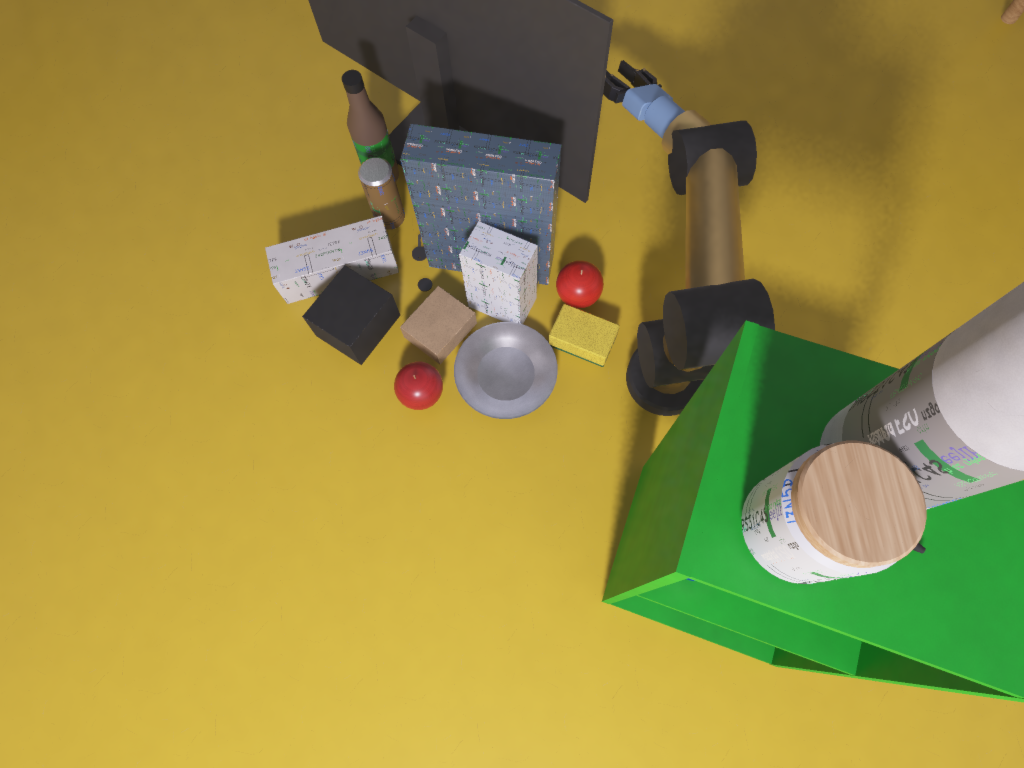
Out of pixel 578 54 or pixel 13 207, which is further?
pixel 13 207

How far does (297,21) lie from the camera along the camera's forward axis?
137.1cm

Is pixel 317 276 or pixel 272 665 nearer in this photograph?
pixel 272 665

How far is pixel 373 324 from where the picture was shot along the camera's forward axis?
1.081 m

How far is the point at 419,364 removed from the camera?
3.472 ft

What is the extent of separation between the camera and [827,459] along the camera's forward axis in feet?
1.349

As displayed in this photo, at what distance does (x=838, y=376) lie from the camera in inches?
21.42

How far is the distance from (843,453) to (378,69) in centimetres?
106.4

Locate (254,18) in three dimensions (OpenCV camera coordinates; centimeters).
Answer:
(-50.7, -71.9, 137.6)

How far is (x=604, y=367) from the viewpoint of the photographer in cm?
111.6

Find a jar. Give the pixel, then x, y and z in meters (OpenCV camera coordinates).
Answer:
[834,514], at (0.185, 0.075, 0.400)

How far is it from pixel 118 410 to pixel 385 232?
509 millimetres

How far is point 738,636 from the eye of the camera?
968mm

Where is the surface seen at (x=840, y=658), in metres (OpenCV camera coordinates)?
(0.337, 0.281, 0.716)

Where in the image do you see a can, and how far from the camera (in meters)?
(382,191), 1.103 meters

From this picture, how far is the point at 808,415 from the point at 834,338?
666 millimetres

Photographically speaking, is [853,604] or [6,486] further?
[6,486]

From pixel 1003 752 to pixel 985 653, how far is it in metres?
0.632

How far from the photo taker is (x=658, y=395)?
1.062 meters
